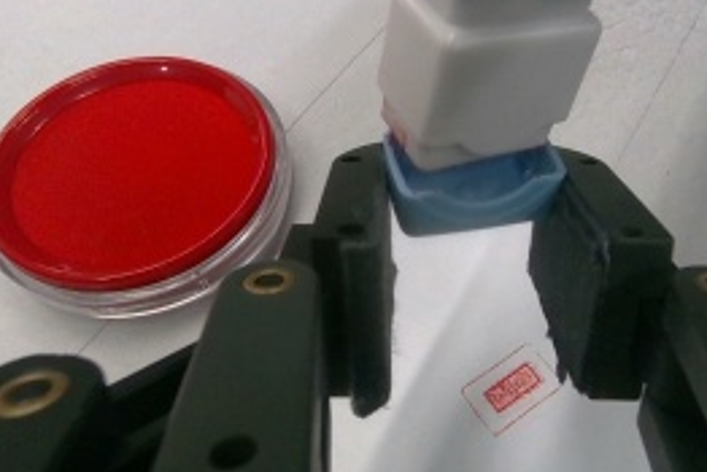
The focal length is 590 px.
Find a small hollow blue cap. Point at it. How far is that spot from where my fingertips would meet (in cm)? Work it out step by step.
Where the fingertips would meet: pixel (449, 225), depth ≈ 10.8 cm
Small hollow blue cap: pixel (497, 190), depth ≈ 8.9 cm
Forward = object depth − fingertip depth = 8.9 − 10.8 = -1.9 cm
Right of the fingertips ≈ 0.6 cm
Down from the fingertips ≈ -0.5 cm
Distance = √(forward² + right² + down²) = √((-1.9)² + 0.6² + (-0.5)²) = 2.1 cm
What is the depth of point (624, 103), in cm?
19.0
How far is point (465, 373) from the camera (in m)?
0.143
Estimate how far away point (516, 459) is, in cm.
13.3
